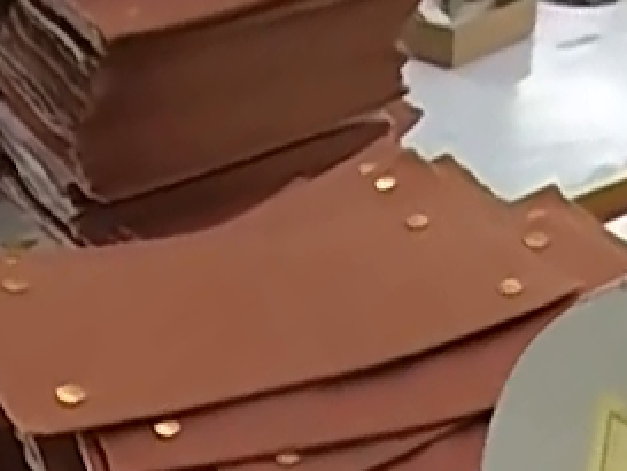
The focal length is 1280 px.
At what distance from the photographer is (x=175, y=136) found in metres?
0.756

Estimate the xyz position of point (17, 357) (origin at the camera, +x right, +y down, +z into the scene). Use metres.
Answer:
(-0.123, 0.051, 0.529)

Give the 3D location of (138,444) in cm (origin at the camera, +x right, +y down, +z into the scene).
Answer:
(-6.4, 7.7, 47.1)

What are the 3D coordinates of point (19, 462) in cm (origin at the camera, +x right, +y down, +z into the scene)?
(-11.7, 9.1, 50.9)

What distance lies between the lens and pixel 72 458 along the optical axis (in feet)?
1.512

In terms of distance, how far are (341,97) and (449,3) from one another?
13.85 inches

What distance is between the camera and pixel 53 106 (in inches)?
29.01

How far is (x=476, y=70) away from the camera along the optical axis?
3.645ft

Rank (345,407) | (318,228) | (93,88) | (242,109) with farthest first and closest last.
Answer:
1. (242,109)
2. (93,88)
3. (318,228)
4. (345,407)

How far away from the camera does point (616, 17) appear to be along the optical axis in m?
1.193

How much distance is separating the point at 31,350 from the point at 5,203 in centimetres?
34.2

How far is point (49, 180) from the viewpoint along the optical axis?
2.516 ft

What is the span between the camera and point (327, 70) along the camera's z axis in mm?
818

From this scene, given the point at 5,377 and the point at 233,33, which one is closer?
the point at 5,377

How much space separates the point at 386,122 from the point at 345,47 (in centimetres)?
9.9

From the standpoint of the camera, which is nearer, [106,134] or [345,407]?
[345,407]

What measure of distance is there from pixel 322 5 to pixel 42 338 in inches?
12.92

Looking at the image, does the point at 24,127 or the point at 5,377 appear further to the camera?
the point at 24,127

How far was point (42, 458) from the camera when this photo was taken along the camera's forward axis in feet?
1.521

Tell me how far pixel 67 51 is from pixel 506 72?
51.4cm

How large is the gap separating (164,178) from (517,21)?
475 mm

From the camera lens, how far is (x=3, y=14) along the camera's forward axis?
0.761 m

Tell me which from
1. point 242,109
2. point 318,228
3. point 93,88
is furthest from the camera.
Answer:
point 242,109
